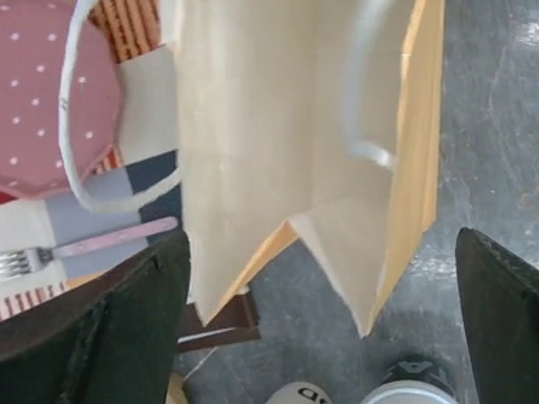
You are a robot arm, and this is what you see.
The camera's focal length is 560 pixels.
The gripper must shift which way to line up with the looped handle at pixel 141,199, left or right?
left
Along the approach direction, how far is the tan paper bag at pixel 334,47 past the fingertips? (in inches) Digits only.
11.1
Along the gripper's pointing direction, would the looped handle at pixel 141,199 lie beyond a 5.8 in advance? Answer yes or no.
yes
